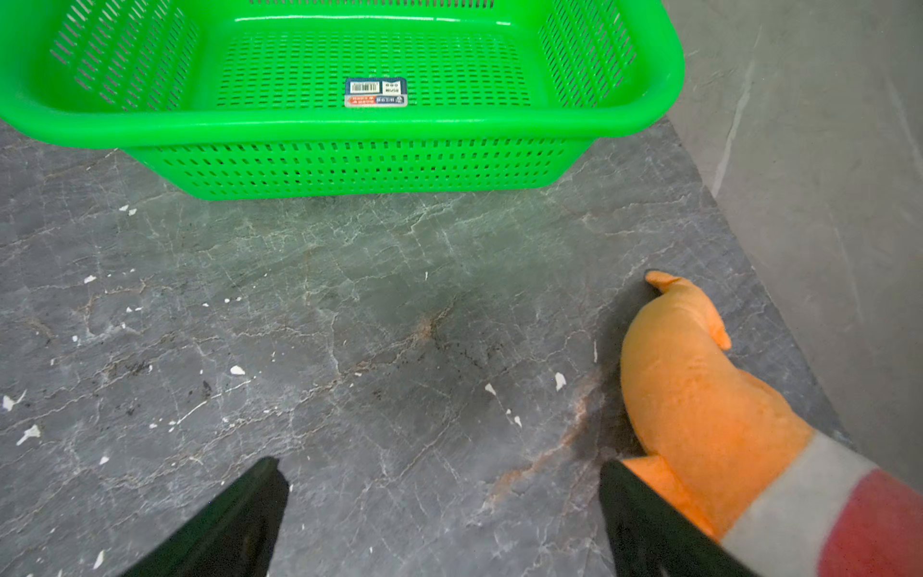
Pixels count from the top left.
The alignment correction needed for the green basket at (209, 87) in the tool frame is 8 inches left and 4 inches up.
Seen from the camera, the green basket lies at a depth of 11 inches.
